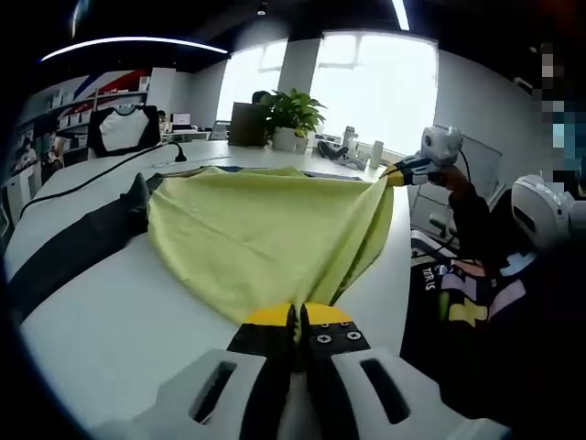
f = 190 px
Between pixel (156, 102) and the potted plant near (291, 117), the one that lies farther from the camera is pixel (156, 102).
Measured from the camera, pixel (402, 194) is 0.54 meters away.
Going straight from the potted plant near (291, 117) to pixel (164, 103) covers 4.69 meters.
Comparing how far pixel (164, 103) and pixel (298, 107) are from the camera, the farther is pixel (164, 103).
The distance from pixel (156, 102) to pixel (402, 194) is 5.32 meters.
